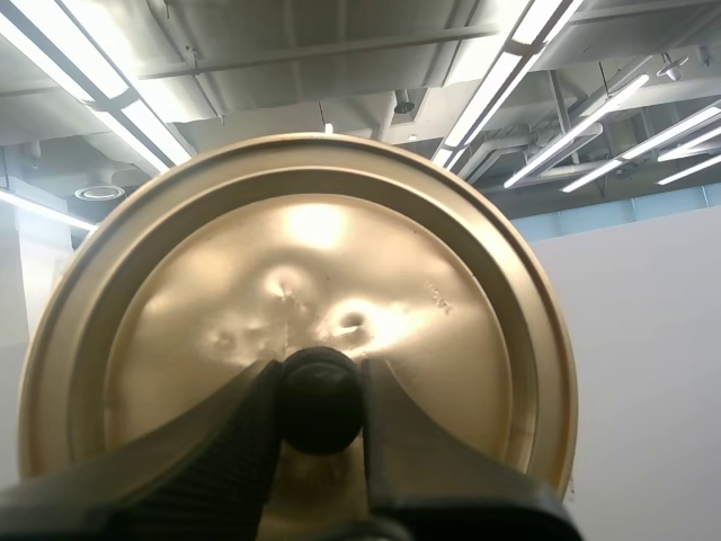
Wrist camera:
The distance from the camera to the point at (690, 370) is 0.49 meters.
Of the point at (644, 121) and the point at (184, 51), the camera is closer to the point at (184, 51).
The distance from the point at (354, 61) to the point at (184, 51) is 0.78 meters.
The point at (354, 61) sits 2.14 meters from the camera.
